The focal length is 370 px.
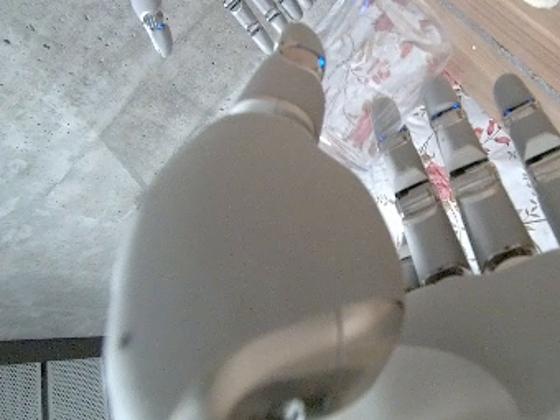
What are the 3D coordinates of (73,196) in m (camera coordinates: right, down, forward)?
(-0.527, -0.038, 1.139)

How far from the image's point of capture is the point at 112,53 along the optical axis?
0.885 metres

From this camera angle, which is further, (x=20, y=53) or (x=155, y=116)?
(x=155, y=116)

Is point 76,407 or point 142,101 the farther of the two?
point 76,407

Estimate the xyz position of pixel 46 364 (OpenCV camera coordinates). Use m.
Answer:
(-0.760, 0.479, 1.507)

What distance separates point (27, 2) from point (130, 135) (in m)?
0.330

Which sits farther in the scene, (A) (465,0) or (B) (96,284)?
(B) (96,284)

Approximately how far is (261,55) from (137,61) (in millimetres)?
279

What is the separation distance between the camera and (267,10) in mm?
375

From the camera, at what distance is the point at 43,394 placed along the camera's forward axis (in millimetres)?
1455

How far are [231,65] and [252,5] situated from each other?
62.5cm

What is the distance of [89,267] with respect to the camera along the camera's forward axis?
1.368 metres

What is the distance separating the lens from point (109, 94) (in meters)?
0.952

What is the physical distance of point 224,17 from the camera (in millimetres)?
884

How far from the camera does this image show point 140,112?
3.301 feet

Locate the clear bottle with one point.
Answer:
(384, 25)

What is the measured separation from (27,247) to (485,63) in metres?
1.265

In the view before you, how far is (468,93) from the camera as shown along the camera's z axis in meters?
0.568
